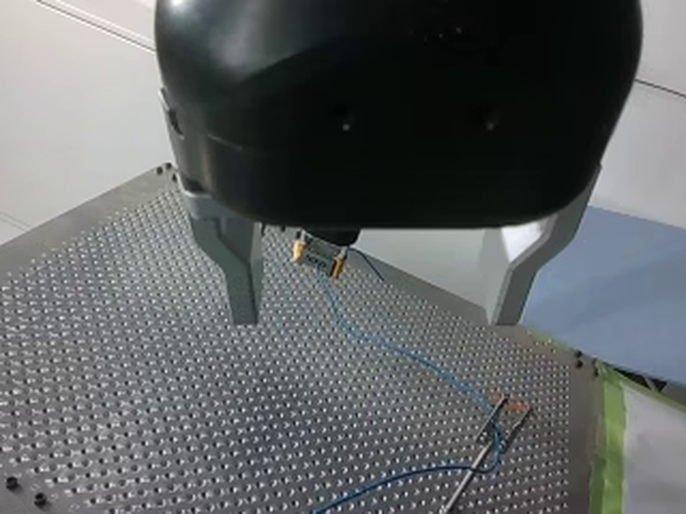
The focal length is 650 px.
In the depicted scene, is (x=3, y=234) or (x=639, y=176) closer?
(x=639, y=176)

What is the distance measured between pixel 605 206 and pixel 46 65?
4.630 feet

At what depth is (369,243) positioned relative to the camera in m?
1.622

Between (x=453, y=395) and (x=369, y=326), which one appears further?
(x=369, y=326)

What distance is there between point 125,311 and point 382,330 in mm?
361

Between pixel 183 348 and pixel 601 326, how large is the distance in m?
0.741

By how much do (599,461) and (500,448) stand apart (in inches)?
6.68

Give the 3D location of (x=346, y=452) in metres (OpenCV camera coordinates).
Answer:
(0.004, 0.219, 0.721)

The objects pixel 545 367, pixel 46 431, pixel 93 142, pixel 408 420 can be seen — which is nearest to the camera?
pixel 46 431

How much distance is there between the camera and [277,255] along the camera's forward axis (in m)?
1.027

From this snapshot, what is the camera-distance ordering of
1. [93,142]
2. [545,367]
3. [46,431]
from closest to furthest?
[46,431]
[545,367]
[93,142]

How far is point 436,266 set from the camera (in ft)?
5.233

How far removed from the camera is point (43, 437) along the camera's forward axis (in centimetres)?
60.9

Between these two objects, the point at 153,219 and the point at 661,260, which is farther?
the point at 661,260

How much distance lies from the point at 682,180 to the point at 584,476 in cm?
81.2

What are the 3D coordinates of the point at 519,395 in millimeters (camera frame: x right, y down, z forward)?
(250, 196, 923)

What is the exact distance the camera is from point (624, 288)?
4.045 feet

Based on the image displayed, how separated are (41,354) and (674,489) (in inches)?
31.83

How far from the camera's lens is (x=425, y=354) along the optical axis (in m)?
0.930

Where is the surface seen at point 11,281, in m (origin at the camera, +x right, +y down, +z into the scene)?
(-0.398, 0.030, 0.776)

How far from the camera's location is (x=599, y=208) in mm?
1444

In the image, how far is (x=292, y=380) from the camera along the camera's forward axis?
2.603 ft

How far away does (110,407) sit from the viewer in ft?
2.181
